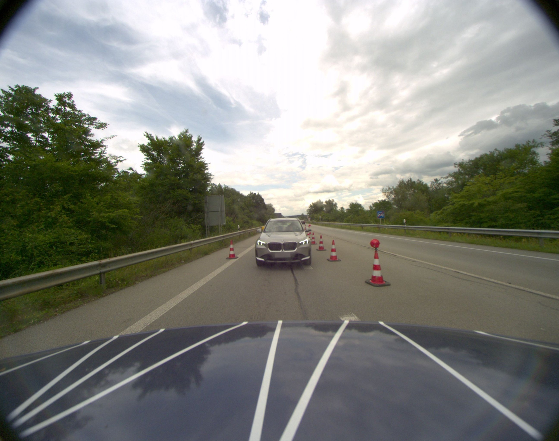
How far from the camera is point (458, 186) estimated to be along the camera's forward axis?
1974 inches

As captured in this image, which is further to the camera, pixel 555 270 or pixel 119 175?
pixel 119 175

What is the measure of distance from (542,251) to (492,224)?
658 cm

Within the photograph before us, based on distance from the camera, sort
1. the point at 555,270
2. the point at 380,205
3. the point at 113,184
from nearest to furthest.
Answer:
the point at 555,270 → the point at 113,184 → the point at 380,205

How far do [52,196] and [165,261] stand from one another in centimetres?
492

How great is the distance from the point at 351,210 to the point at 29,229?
6448 centimetres

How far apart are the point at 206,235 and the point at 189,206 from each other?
8.28 feet

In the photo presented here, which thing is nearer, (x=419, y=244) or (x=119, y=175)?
(x=119, y=175)

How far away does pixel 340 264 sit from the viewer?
23.0ft

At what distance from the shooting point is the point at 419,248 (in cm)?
987

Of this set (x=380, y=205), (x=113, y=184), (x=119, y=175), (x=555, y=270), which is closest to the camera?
(x=555, y=270)

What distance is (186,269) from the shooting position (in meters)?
7.09

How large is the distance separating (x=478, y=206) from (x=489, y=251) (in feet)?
30.2

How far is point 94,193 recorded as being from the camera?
819 centimetres

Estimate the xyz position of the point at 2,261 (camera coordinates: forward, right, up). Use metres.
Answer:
(4.70, -6.65, -0.93)

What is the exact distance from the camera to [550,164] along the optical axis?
13.3 m

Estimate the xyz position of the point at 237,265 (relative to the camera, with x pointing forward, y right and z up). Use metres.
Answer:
(7.44, -1.64, -1.63)

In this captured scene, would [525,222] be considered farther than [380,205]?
No

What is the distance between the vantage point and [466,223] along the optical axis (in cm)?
1480

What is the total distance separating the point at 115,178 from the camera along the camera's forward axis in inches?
304

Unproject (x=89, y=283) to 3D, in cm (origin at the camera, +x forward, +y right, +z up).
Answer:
(419, -407, -129)

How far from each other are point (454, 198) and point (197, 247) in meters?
19.4

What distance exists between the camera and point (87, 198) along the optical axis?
6943 millimetres
